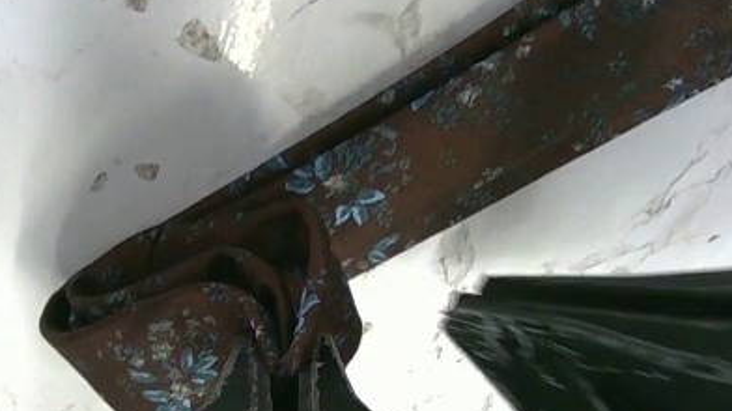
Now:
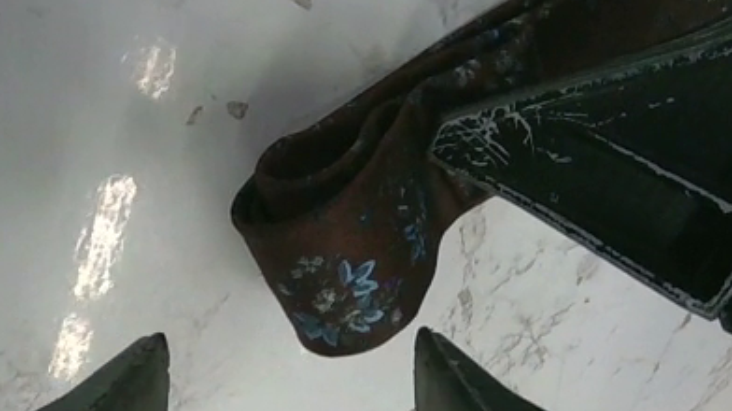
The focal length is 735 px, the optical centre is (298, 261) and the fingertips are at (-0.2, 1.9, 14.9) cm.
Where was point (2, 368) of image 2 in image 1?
out of view
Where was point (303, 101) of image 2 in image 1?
[228, 156]
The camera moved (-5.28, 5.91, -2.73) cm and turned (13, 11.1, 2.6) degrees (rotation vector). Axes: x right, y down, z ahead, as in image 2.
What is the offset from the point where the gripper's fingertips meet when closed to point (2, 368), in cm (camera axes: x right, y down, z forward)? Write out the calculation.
Match in image 1: out of view, so can't triangulate
Estimated depth ~ 19.2 cm
Right of the camera = (x - centre x) * depth / focal length = (2 - 298) * 19.2 / 735 = -7.7 cm
Down from the camera = (y - centre y) * depth / focal length = (368 - 261) * 19.2 / 735 = 2.8 cm
From the fingertips = (right, down, depth) - fingertips = (-7.7, 2.8, 19.2) - (-0.2, 1.9, 14.9) = (-7.5, 0.9, 4.3) cm
Between the fingers? no
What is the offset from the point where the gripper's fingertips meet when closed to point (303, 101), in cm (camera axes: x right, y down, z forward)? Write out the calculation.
Match in image 1: (228, 156)
Lens distortion: small
Corrected for the turn = (228, 156) rotated by (-13, -11.1, -2.6) degrees = (79, 330)
Disparity in y = 330 - 101 = 229 px
Pixels from centre = 330 - 261 = 69 px
Depth = (focal length * move down - pixels from centre * move ahead) / disparity = (735 * 5.91 - 69 * (-2.73)) / 229 = (4343.85 - (-188.37)) / 229 = 4532.22 / 229 = 19.8 cm
Right of the camera = (x - centre x) * depth / focal length = (303 - 298) * 19.8 / 735 = 0.1 cm
Down from the camera = (y - centre y) * depth / focal length = (101 - 261) * 19.8 / 735 = -4.3 cm
From the fingertips = (right, down, depth) - fingertips = (0.1, -4.3, 19.8) - (-0.2, 1.9, 14.9) = (0.3, -6.2, 4.9) cm
Between the fingers? no
